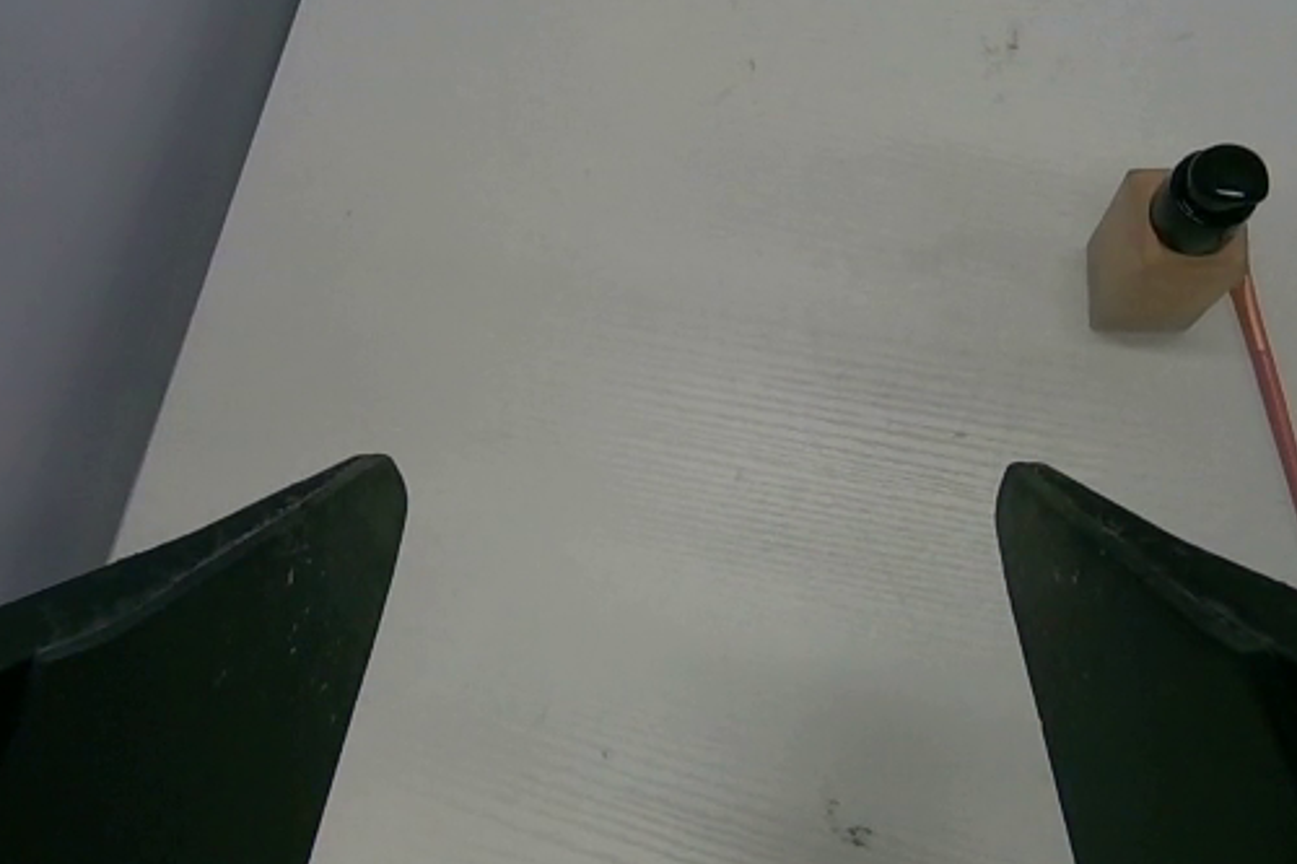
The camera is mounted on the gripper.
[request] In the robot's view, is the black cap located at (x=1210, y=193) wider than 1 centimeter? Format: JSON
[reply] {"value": true}
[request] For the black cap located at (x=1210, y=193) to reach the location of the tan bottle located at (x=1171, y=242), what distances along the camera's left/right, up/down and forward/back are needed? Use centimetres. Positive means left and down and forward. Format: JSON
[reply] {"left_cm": 0.1, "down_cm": 1.0, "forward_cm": 2.1}
